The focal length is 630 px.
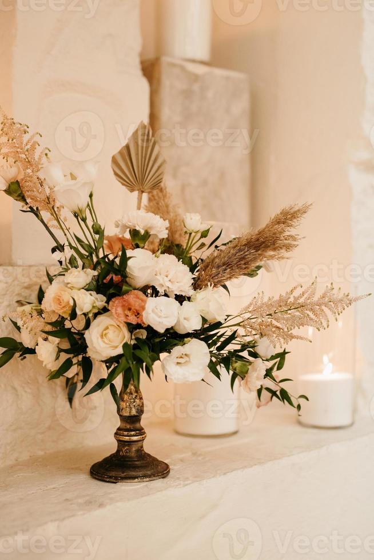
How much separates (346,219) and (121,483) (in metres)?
0.78

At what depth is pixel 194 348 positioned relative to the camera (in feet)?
2.98

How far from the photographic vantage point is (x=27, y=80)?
1.15 meters

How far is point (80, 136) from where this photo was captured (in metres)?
1.22

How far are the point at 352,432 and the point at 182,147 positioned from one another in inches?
28.9

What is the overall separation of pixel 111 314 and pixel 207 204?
25.3 inches

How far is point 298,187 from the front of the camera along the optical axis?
1498mm

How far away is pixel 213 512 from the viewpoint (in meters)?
1.00

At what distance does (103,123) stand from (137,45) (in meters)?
0.19

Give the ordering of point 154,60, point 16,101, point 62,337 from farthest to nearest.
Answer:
point 154,60 → point 16,101 → point 62,337

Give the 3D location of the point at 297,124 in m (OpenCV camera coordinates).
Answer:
(0.26, -0.37, 1.50)

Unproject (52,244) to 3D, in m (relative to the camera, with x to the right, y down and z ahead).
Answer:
(-0.25, -0.07, 1.18)

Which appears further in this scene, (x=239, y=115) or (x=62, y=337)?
(x=239, y=115)

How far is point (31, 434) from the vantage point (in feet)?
3.65

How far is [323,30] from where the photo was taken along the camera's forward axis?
1438 millimetres

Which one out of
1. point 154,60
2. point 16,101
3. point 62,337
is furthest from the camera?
point 154,60

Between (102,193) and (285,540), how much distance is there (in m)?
0.74

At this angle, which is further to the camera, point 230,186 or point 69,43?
point 230,186

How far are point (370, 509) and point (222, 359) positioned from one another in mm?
545

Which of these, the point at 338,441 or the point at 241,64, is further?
the point at 241,64

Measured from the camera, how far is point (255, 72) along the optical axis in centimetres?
159

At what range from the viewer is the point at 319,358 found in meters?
1.41

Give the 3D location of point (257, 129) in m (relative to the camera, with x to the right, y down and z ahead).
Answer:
(0.18, -0.38, 1.59)
